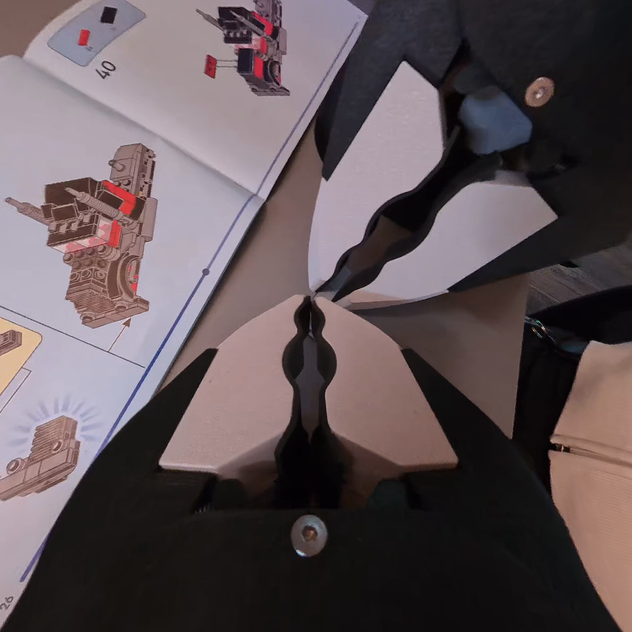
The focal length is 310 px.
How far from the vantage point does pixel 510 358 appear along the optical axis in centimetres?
20.6

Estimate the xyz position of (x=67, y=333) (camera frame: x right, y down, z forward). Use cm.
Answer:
(-10.1, 0.7, 12.3)

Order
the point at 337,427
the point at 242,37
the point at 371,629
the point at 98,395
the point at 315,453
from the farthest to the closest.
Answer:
1. the point at 242,37
2. the point at 315,453
3. the point at 98,395
4. the point at 337,427
5. the point at 371,629

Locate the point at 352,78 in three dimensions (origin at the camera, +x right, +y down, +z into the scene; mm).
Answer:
(11, -70, 93)

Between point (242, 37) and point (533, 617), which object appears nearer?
point (533, 617)

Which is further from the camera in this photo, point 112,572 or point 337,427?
point 337,427

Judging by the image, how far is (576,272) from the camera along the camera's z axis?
59.03 inches

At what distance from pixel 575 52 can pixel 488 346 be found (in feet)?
0.528

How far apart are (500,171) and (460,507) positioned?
0.099m

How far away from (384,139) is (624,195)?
0.068 metres

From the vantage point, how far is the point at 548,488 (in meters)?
0.226

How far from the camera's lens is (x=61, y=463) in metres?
0.112

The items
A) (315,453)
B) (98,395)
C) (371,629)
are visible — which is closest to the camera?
(371,629)

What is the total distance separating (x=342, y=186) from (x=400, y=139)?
0.024 m

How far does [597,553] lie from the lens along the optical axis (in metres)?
0.195

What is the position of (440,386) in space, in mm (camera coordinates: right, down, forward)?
(33, 19, 82)

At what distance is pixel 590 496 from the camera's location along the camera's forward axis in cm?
20.4

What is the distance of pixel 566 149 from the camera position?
3.28 inches

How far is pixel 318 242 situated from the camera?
0.427 feet

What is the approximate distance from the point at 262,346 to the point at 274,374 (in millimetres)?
14

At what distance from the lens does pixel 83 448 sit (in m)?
0.116

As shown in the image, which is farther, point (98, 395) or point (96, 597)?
point (98, 395)

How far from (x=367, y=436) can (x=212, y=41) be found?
0.769 ft
